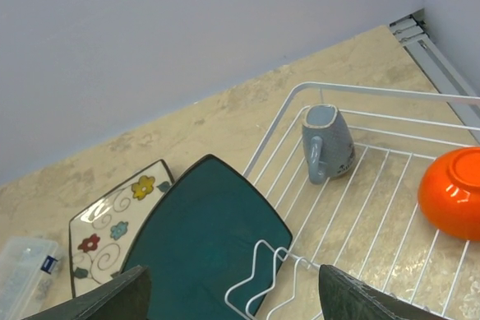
(1) which is farther from the gripper fingertips, the dark teal plate at <208, 222> or the grey-blue mug at <329, 144>?
Solution: The grey-blue mug
(2) Assume the gripper stays where it is. Does the orange bowl at <473, 193> need to move right to align with it? Return a boolean.
Solution: False
(3) Which direction in the image, down or up, should the grey-blue mug at <329, 144> be moved toward the orange bowl at <473, 193>?
Solution: Down
(4) Is 36 cm of forward travel enough to carry the fingertips beyond the point where they line up with the orange bowl at <473, 193>? Return a boolean.
Solution: True
